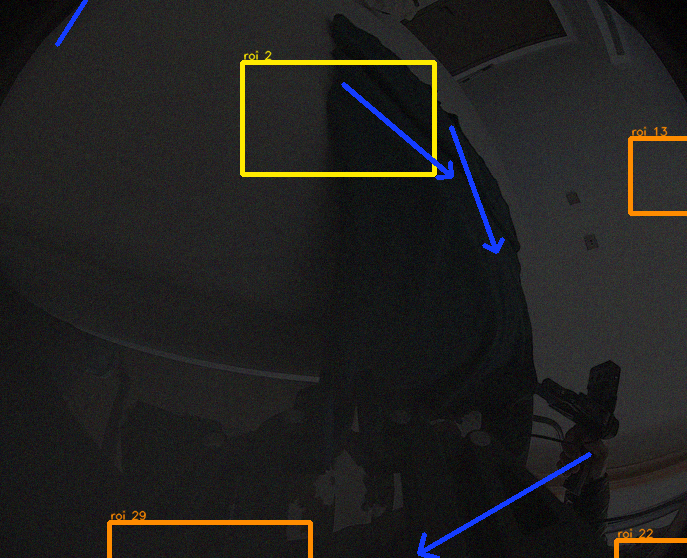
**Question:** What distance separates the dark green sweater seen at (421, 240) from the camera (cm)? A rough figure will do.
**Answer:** 16 centimetres.

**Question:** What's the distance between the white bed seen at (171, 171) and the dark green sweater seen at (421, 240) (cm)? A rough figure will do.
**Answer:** 14 centimetres.

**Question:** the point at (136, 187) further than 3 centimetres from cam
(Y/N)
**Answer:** Y.

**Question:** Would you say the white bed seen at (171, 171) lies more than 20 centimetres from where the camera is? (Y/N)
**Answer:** N.

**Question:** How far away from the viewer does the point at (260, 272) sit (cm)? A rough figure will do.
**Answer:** 11 centimetres.

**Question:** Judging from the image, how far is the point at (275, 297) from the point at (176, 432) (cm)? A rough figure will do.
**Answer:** 11 centimetres.

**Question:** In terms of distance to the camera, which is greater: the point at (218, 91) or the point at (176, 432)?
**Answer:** The point at (176, 432).

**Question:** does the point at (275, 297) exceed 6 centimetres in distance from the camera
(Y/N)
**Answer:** Y.

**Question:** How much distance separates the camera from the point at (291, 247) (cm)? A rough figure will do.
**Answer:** 12 centimetres.

